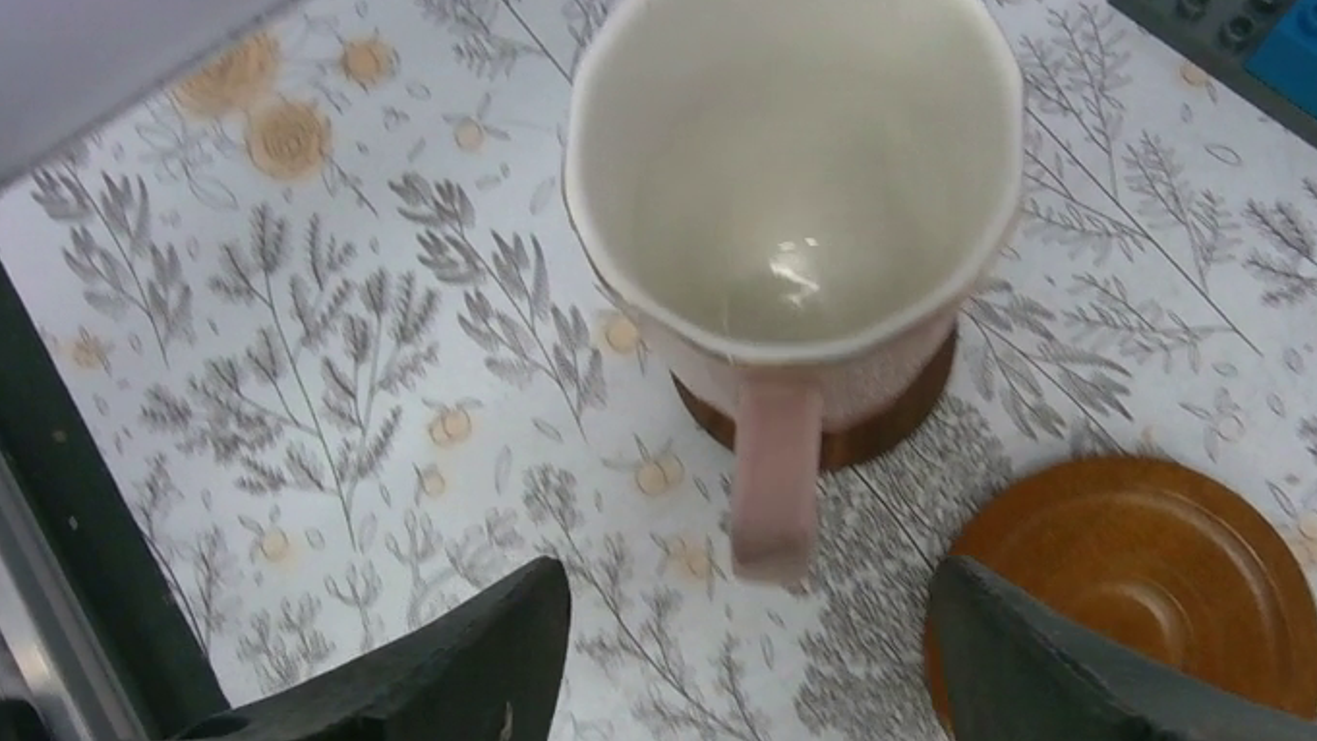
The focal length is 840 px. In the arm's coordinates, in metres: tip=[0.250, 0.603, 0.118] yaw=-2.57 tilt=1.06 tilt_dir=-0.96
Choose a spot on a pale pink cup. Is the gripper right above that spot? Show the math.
Pale pink cup: at (793, 182)
Where the gripper would land: (752, 576)
Offset right in the image ~ 0.008 m
Offset up in the image ~ 0.101 m
Image right, in the arm's axes = (cos(yaw), sin(yaw)) = (cos(-2.57), sin(-2.57)) = (-0.841, -0.541)
Image up, in the arm's axes = (-sin(yaw), cos(yaw)) = (0.541, -0.841)
Move = offset right * image right + offset up * image up = 0.008 * (-0.841, -0.541) + 0.101 * (0.541, -0.841) = (0.048, -0.089) m
New position = tip + move = (0.250, 0.603) + (0.048, -0.089) = (0.298, 0.514) m
Distance to move = sqrt(0.048**2 + (-0.089)**2) = 0.101 m
Lined up (within 0.02 m)? 0.101 >= 0.02, so no
